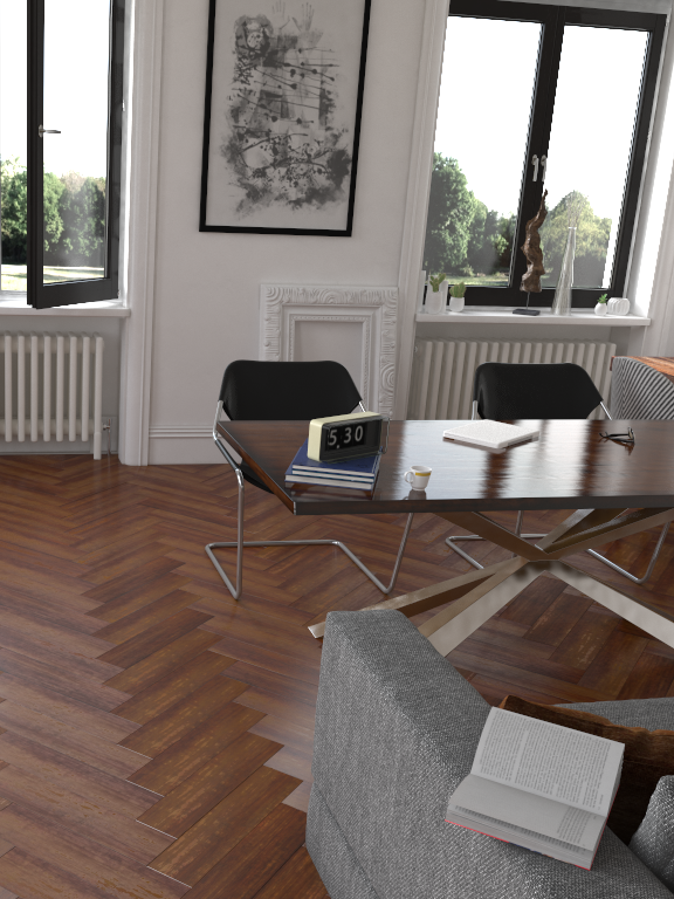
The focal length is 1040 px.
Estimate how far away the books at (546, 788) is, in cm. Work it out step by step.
Opposite edges: (473, 757), (612, 805)
Physical span ~ 24.4 cm
Span in the image = sqrt((612 - 473)**2 + (805 - 757)**2) = 147 px
Depth = focal length * physical span / span in the image = 1040 * 24.4 / 147 = 172.6 cm
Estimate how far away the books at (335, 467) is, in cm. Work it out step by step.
Opposite edges: (296, 454), (376, 470)
Physical span ~ 25.8 cm
Span in the image = sqrt((376 - 296)**2 + (470 - 454)**2) = 82 px
Depth = focal length * physical span / span in the image = 1040 * 25.8 / 82 = 327.2 cm
